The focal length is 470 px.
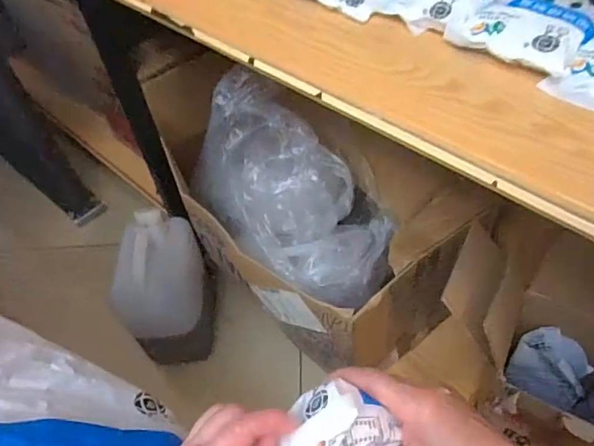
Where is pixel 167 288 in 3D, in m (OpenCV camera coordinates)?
(-0.223, 0.117, 0.828)

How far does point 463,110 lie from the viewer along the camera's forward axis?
1.361 feet

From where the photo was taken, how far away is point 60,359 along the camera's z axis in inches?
16.17

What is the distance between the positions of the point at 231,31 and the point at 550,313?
20.52 inches

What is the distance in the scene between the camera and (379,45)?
19.20 inches

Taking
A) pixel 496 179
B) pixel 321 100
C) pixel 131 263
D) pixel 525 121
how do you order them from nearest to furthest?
pixel 496 179
pixel 525 121
pixel 321 100
pixel 131 263

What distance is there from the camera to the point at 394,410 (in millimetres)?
301

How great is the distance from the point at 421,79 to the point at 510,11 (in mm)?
111

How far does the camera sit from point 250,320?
91.4 cm

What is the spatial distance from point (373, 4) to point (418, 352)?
20.25 inches

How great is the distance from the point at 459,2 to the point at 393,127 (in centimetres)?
18.7

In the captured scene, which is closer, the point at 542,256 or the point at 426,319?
the point at 542,256

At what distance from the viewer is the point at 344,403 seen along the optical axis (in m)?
0.273

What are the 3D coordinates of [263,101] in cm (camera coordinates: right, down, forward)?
(-4.6, -16.8, 69.3)

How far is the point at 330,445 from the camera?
269 mm

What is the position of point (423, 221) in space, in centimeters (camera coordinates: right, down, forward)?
(17.7, 0.0, 66.0)

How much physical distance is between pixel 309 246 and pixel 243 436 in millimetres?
423

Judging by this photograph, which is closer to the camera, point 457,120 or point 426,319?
point 457,120

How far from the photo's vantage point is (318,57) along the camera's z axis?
49.1cm

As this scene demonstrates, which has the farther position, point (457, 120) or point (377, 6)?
point (377, 6)

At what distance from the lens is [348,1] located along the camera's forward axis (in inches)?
21.20

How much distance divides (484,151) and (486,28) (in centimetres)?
14.7

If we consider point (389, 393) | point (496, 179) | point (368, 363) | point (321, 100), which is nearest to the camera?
point (389, 393)
